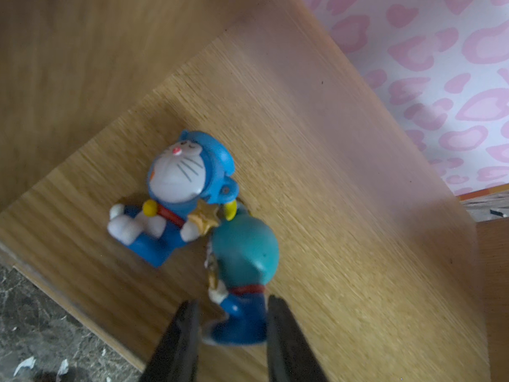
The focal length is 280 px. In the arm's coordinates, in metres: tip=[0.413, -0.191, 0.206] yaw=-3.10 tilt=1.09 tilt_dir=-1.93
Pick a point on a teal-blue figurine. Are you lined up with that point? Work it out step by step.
Teal-blue figurine: at (245, 251)
Spot straight below the gripper: (233, 313)
Offset right in the image ~ 0.000 m
Offset up in the image ~ 0.017 m
Image right, in the arm's axes = (cos(yaw), sin(yaw)) = (cos(-3.10), sin(-3.10)) = (-0.999, -0.042)
Image up, in the arm's axes = (-sin(yaw), cos(yaw)) = (0.042, -0.999)
Move = offset right * image right + offset up * image up = 0.000 * (-0.999, -0.042) + 0.017 * (0.042, -0.999) = (0.001, -0.017) m
New position = tip + move = (0.413, -0.191) + (0.001, -0.017) = (0.414, -0.208) m
Distance to move = sqrt(0.001**2 + (-0.017)**2) = 0.017 m
Lined up (within 0.02 m)? 0.017 < 0.02, so yes
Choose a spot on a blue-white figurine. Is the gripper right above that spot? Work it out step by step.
Blue-white figurine: at (183, 176)
Spot straight below the gripper: (233, 313)
Offset right in the image ~ -0.025 m
Offset up in the image ~ 0.038 m
Image right, in the arm's axes = (cos(yaw), sin(yaw)) = (cos(-3.10), sin(-3.10)) = (-0.999, -0.042)
Image up, in the arm's axes = (-sin(yaw), cos(yaw)) = (0.042, -0.999)
Move = offset right * image right + offset up * image up = -0.025 * (-0.999, -0.042) + 0.038 * (0.042, -0.999) = (0.027, -0.037) m
New position = tip + move = (0.413, -0.191) + (0.027, -0.037) = (0.440, -0.228) m
Distance to move = sqrt(0.027**2 + (-0.037)**2) = 0.046 m
Lined up (within 0.02 m)? 0.046 >= 0.02, so no
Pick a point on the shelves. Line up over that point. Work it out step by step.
Shelves: at (341, 185)
Spot straight below the gripper: (233, 313)
Offset right in the image ~ 0.098 m
Offset up in the image ~ 0.069 m
Image right, in the arm's axes = (cos(yaw), sin(yaw)) = (cos(-3.10), sin(-3.10)) = (-0.999, -0.042)
Image up, in the arm's axes = (-sin(yaw), cos(yaw)) = (0.042, -0.999)
Move = offset right * image right + offset up * image up = 0.098 * (-0.999, -0.042) + 0.069 * (0.042, -0.999) = (-0.095, -0.073) m
New position = tip + move = (0.413, -0.191) + (-0.095, -0.073) = (0.318, -0.264) m
Distance to move = sqrt((-0.095)**2 + (-0.073)**2) = 0.120 m
Already lined up (within 0.02 m)? 0.120 >= 0.02, so no
